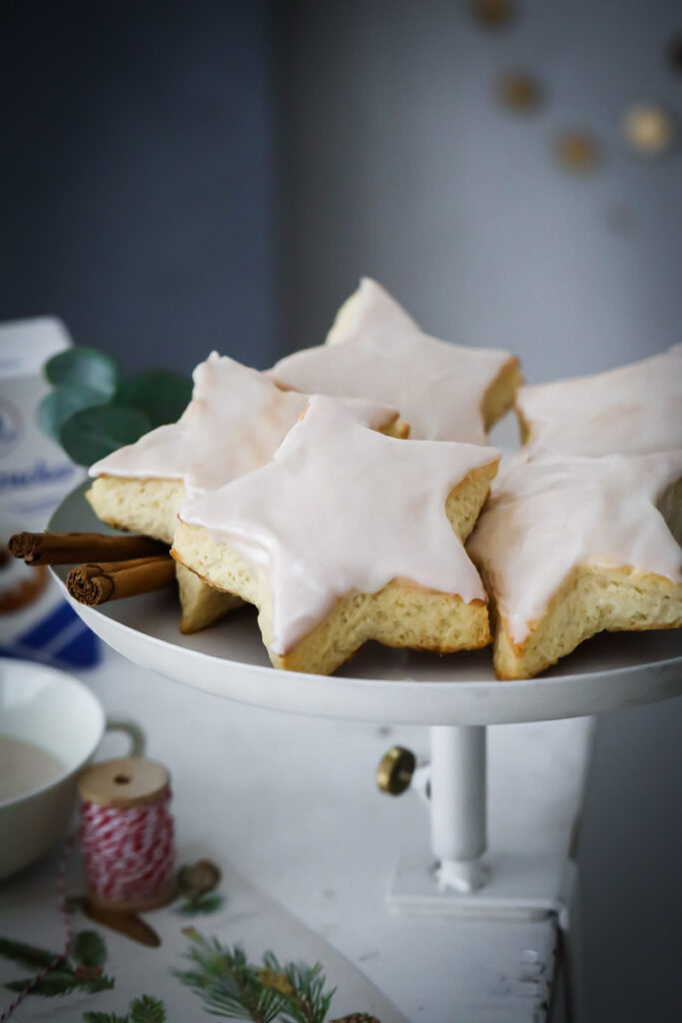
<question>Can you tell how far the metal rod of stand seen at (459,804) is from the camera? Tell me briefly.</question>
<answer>22.1 inches from the camera.</answer>
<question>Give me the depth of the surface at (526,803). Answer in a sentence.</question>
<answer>The surface at (526,803) sits about 24.8 inches away.</answer>
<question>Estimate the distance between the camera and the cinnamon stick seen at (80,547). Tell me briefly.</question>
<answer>Somewhere near 20.3 inches.</answer>
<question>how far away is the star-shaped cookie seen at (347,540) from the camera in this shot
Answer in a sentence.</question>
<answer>Its depth is about 18.4 inches.</answer>
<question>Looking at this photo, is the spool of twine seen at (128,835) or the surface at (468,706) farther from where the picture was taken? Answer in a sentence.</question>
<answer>The spool of twine seen at (128,835) is further away.</answer>
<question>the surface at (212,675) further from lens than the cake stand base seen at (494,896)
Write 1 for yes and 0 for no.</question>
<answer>0</answer>
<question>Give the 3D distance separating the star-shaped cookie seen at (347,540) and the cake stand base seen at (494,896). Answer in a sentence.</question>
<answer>It comes to 6.7 inches.</answer>
